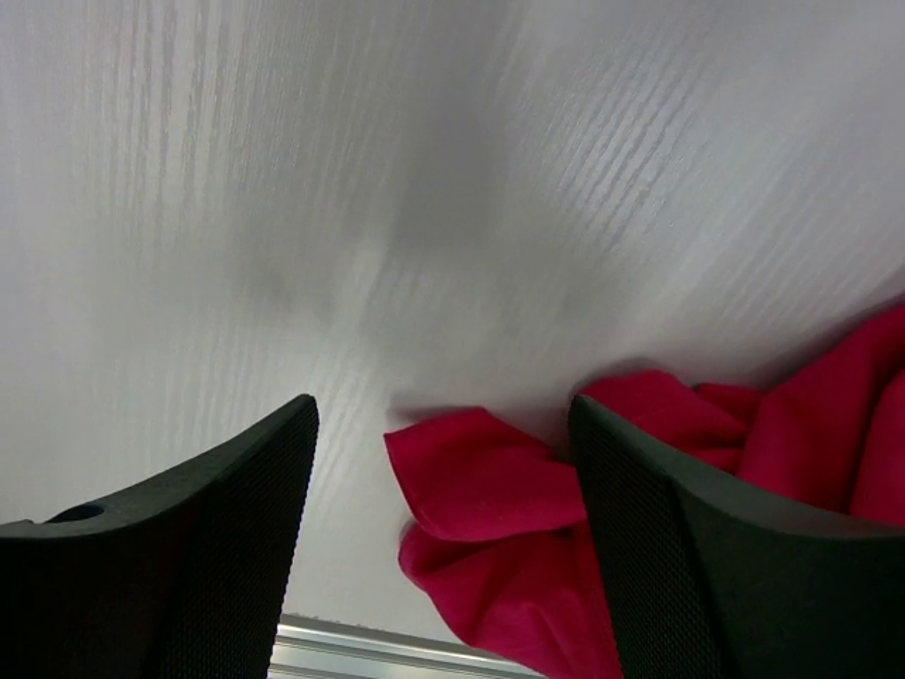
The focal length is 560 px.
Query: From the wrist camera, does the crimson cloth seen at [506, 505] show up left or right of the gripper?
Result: right
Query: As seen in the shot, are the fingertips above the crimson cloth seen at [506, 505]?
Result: yes
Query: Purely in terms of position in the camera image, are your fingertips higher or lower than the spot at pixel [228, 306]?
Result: lower
